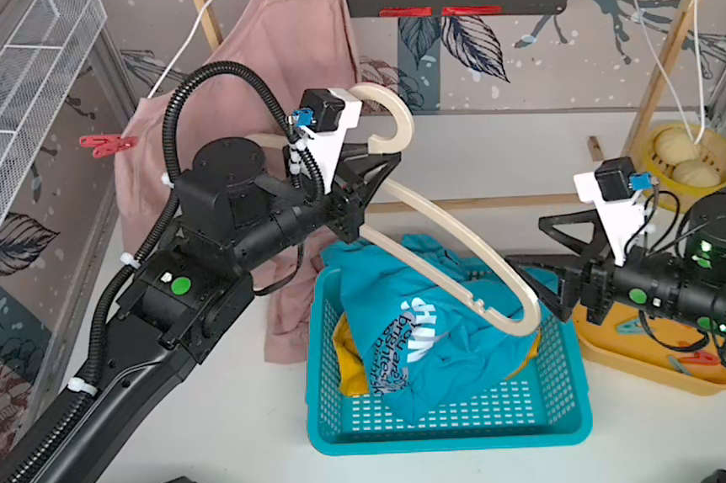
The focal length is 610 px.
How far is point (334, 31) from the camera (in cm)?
87.8
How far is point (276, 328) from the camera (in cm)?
92.8
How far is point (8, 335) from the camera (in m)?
0.90
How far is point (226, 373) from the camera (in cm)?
89.0
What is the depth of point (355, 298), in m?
0.85
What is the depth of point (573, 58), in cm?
121.1
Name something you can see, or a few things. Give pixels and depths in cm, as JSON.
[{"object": "yellow t-shirt", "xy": [350, 351], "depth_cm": 85.4}]
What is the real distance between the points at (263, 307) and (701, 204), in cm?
66.6
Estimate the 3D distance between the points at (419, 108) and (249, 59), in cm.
55.5
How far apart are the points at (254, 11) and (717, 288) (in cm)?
57.4
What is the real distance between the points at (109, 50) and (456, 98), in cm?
67.1
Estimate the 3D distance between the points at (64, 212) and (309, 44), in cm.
52.2
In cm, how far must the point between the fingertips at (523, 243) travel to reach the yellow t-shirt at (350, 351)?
34.1
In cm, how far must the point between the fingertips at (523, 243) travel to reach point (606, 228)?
10.8
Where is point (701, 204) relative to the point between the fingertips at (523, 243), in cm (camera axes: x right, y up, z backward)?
11.9, 4.9, 13.4
